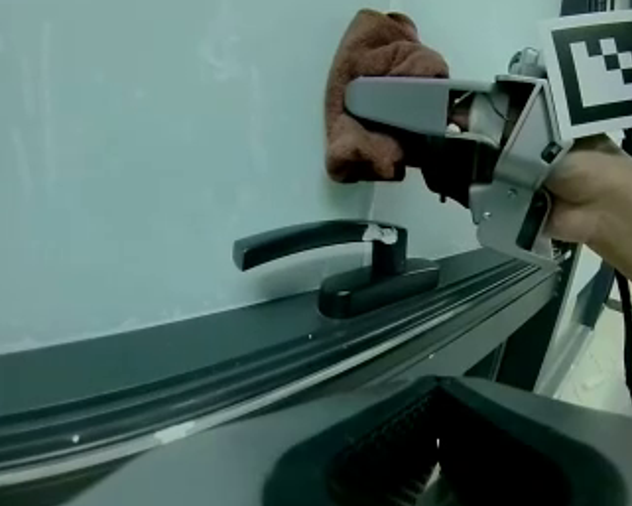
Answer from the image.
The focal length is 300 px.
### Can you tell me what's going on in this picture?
A hand-held gripper presses a brown cloth against a pale, smooth surface above a dark frame with a black lever handle, while part of another gripper shows at the bottom.

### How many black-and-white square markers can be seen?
One

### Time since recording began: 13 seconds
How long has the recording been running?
It has been running for 13 seconds.

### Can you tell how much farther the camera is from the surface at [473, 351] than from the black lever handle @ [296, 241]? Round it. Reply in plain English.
The front-to-back separation from the black lever handle @ [296, 241] back to the surface at [473, 351] is 11 cm.

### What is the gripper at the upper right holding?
A brown cloth

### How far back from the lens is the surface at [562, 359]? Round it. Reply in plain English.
From the viewpoint of this photo, the surface at [562, 359] is 125 cm away.

